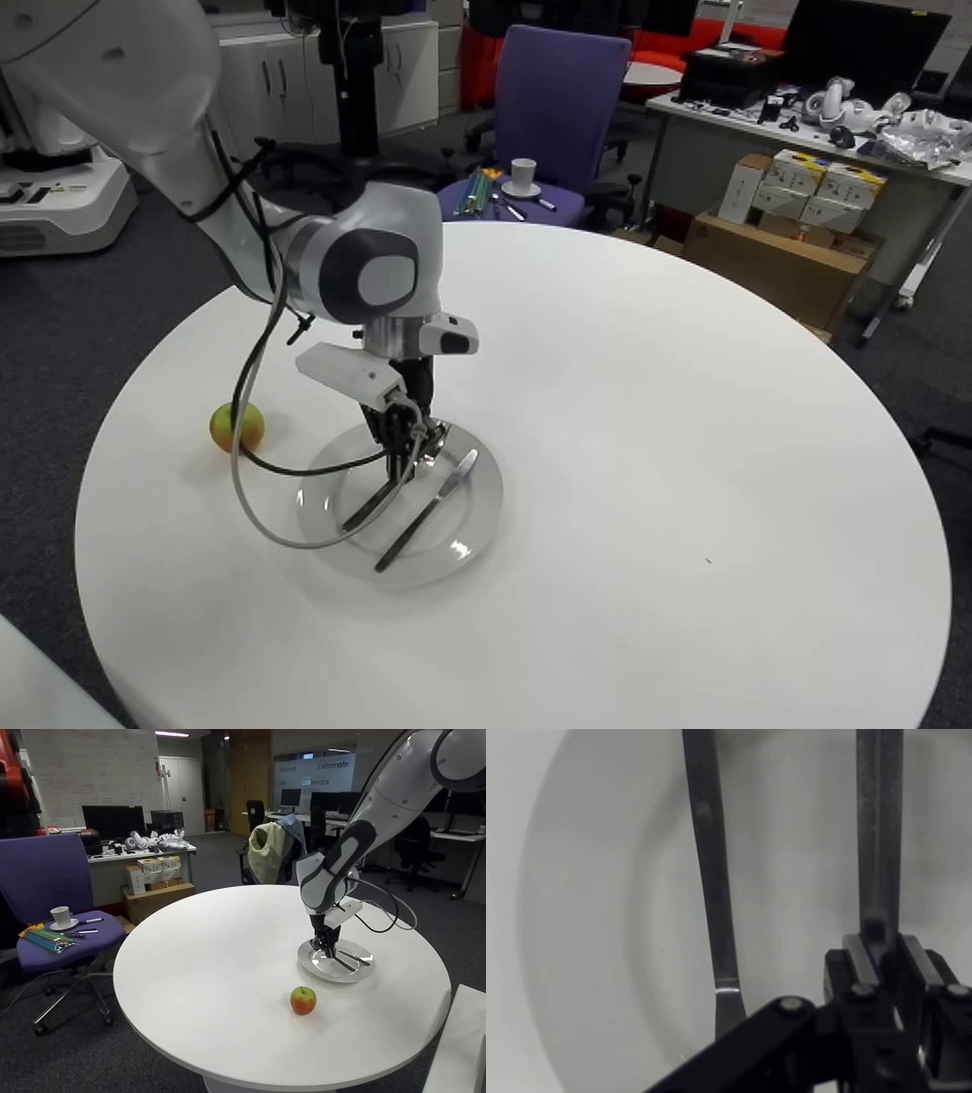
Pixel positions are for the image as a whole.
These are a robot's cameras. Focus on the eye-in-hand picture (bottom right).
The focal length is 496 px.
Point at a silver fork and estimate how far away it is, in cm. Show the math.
Position in the image: (880, 814)
Edges: (857, 827), (901, 827)
Size in pixels = 901 − 857 = 44 px
Physical size ≈ 1.5 cm
Distance = focal length × physical size / size in pixels = 496 × 1.5 / 44 = 16.9 cm
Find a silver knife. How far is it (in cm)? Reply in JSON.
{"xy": [711, 852], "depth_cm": 17.8}
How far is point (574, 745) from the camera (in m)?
0.186
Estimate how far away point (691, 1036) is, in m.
0.204
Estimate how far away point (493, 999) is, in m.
0.230
